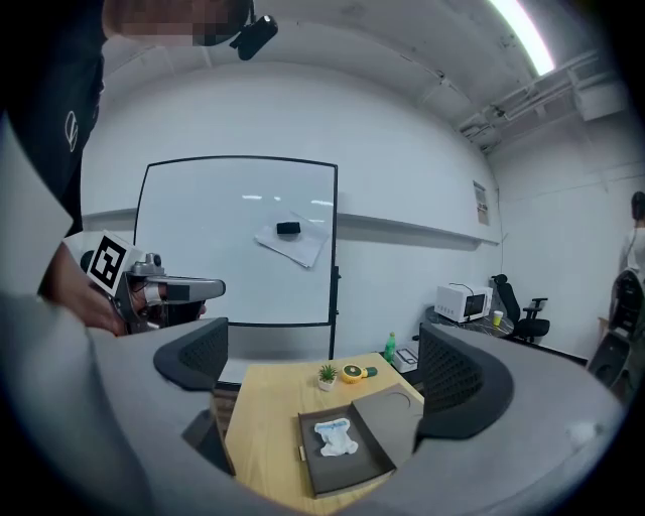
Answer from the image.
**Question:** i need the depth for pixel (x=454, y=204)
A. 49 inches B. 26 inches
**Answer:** A. 49 inches

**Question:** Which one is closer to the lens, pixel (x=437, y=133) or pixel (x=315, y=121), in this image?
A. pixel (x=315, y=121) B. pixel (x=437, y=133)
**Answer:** A. pixel (x=315, y=121)

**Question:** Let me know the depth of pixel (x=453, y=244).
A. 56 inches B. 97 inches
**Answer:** A. 56 inches

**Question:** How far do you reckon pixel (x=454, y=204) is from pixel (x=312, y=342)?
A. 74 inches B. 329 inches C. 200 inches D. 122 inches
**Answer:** A. 74 inches

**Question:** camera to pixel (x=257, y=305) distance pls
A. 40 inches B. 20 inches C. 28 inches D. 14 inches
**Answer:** C. 28 inches

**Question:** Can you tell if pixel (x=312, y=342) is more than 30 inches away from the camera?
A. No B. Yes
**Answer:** B. Yes

